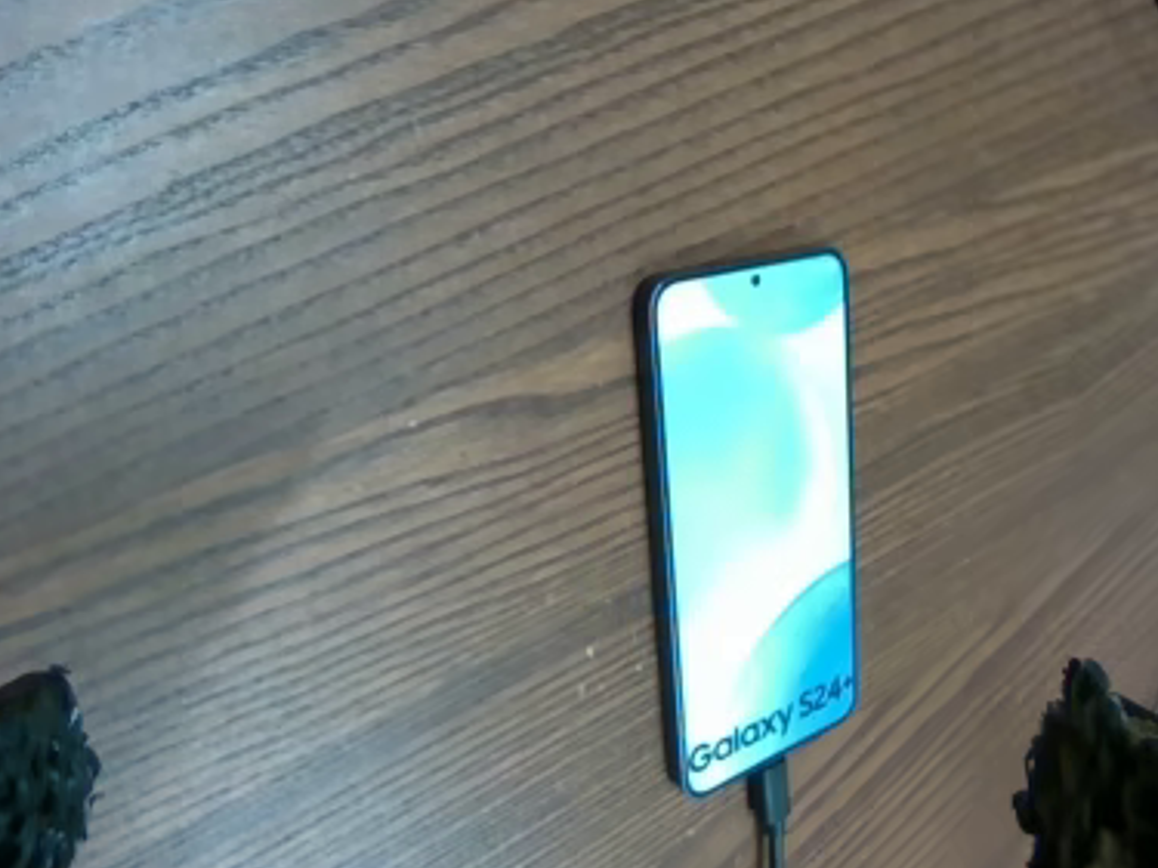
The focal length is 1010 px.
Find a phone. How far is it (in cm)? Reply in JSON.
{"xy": [745, 325], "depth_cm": 28.3}
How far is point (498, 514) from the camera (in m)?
0.255
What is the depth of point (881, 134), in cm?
31.7
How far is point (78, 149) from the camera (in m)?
0.190
